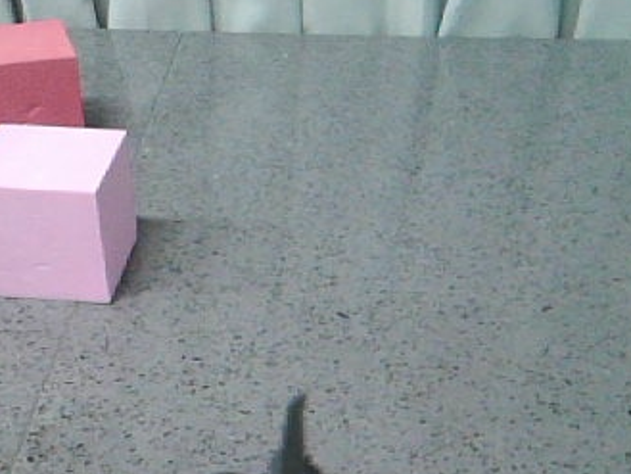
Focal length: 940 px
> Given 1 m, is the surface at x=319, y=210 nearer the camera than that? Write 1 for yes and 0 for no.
1
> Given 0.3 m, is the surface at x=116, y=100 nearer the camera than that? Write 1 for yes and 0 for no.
0
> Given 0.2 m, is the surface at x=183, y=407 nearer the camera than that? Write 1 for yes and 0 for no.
0
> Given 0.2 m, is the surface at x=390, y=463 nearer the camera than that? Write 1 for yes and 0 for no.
0
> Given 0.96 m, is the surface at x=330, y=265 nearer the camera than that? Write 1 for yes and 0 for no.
1
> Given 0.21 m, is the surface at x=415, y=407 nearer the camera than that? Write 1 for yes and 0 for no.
0
